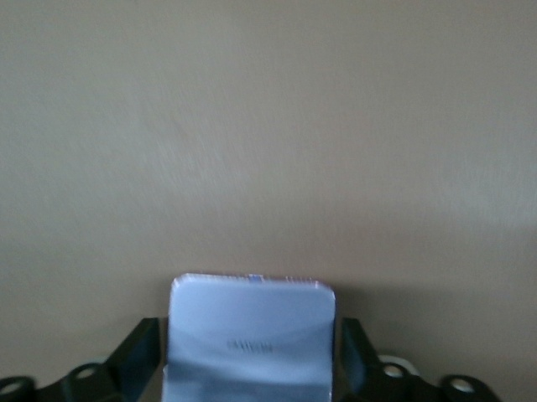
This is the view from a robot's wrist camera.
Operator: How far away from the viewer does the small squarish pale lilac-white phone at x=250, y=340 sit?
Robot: Looking through the camera, the small squarish pale lilac-white phone at x=250, y=340 is about 13.5 centimeters away.
